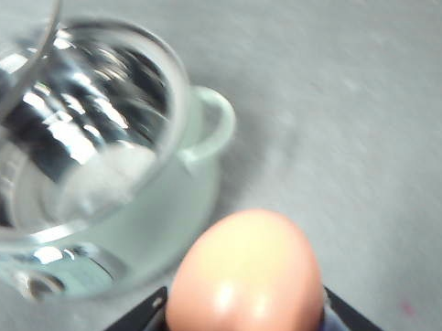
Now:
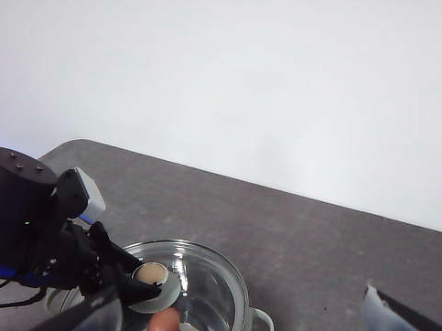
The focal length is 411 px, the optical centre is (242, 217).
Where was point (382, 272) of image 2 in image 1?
[395, 23]
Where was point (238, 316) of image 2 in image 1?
[177, 104]
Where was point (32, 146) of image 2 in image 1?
out of view
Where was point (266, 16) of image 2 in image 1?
out of view
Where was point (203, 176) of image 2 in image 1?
out of view
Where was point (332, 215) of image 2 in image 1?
out of view
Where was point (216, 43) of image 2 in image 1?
out of view
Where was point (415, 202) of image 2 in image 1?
out of view
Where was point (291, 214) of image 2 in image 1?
out of view
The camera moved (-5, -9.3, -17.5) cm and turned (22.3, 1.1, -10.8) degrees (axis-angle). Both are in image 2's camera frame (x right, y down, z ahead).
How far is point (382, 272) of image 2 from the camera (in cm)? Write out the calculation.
Match in image 1: (395, 23)
Lens distortion: small
Corrected for the turn = (395, 23) rotated by (-22.3, -1.1, 10.8) degrees = (390, 223)
Parallax in y = 223 - 272 = -49 px
Pixels from centre = 223 - 217 = 6 px
Depth = (focal length · move down - pixels from centre · move ahead) / parallax = (411 · (-9.3) - 6 · (-17.5)) / (-49) = (-3822.3 - (-105)) / (-49) = -3717.3 / (-49) = 75.9 cm
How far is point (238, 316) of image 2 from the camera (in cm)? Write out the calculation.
Match in image 1: (177, 104)
Lens distortion: small
Corrected for the turn = (177, 104) rotated by (-22.3, -1.1, 10.8) degrees = (178, 255)
Parallax in y = 255 - 316 = -61 px
Pixels from centre = 255 - 217 = 38 px
Depth = (focal length · move down - pixels from centre · move ahead) / parallax = (411 · (-9.3) - 38 · (-17.5)) / (-61) = (-3822.3 - (-665)) / (-61) = -3157.3 / (-61) = 51.8 cm
